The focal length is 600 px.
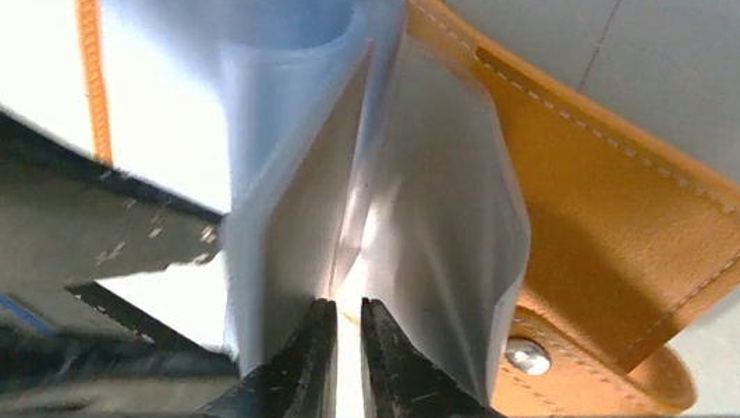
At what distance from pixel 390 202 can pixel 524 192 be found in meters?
0.029

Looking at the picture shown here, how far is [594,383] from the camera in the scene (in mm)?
142

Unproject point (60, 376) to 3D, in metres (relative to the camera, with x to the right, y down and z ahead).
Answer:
(-0.045, 0.025, 0.085)

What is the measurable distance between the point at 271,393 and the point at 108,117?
13.1 centimetres

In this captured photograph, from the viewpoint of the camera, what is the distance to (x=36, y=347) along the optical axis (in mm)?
85

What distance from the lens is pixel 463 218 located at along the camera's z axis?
0.125 meters

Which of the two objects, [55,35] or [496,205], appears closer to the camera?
[496,205]

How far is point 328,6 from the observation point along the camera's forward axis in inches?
4.84

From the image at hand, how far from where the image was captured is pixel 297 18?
0.129 meters

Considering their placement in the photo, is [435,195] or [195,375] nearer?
[195,375]

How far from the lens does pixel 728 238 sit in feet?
0.370

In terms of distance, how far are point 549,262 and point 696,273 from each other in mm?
28

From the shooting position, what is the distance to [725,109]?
104 mm

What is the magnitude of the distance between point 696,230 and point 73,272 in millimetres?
127

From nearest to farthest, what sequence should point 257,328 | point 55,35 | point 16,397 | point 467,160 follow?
1. point 16,397
2. point 257,328
3. point 467,160
4. point 55,35

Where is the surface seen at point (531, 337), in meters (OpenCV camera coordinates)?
(0.038, 0.030, 0.140)

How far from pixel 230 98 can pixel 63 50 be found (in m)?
0.066

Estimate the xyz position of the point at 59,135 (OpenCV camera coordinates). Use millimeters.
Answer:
(-110, -26, 210)

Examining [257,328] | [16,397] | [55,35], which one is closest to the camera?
[16,397]

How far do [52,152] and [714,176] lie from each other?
0.120 m

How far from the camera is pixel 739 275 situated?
11.6 cm

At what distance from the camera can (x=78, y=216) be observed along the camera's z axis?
4.55 inches

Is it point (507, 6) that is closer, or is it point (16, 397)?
point (16, 397)
